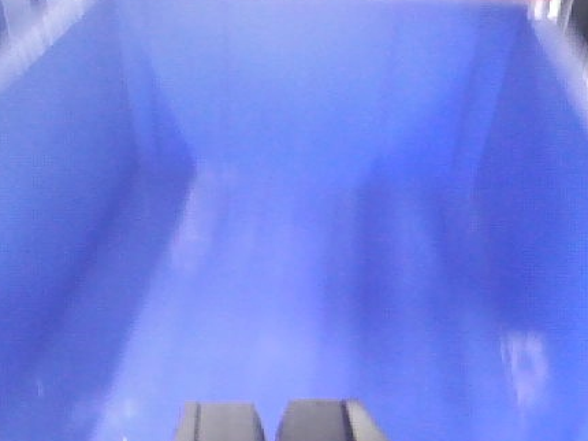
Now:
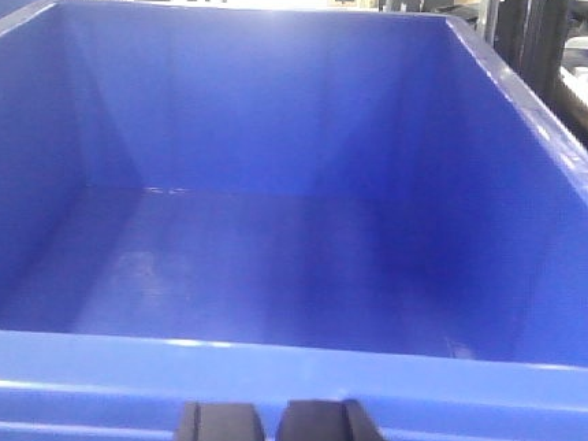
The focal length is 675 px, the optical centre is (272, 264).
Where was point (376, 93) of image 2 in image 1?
[444, 80]
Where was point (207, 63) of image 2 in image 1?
[264, 47]
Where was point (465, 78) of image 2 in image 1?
[546, 84]
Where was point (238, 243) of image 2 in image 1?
[293, 240]
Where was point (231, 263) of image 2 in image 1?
[286, 265]
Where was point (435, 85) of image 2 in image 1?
[510, 75]
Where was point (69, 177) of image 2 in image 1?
[122, 164]
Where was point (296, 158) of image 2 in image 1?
[354, 144]
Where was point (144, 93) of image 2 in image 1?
[198, 77]
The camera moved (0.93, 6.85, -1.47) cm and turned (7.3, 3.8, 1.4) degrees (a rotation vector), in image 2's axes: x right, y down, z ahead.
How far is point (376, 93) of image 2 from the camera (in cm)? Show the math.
In image 1: (444, 80)
Lens distortion: small
With the camera's turn undone = (444, 80) rotated by (-7.3, -3.8, -1.4) degrees = (390, 168)
Shift in y = 168 - 93 = 75 px
Pixels from centre = 168 - 264 = -96 px
Depth = (focal length * move down - pixels from centre * move ahead) / shift = (675 * 6.85 - (-96) * (-1.47)) / 75 = (4623.75 - 141.12) / 75 = 4482.63 / 75 = 59.8 cm
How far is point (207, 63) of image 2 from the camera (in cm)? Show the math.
In image 1: (264, 47)
Lens distortion: small
With the camera's turn undone = (264, 47) rotated by (-7.3, -3.8, -1.4) degrees = (216, 139)
Shift in y = 139 - 63 = 76 px
Pixels from centre = 139 - 264 = -125 px
Depth = (focal length * move down - pixels from centre * move ahead) / shift = (675 * 6.85 - (-125) * (-1.47)) / 76 = (4623.75 - 183.75) / 76 = 4440 / 76 = 58.4 cm
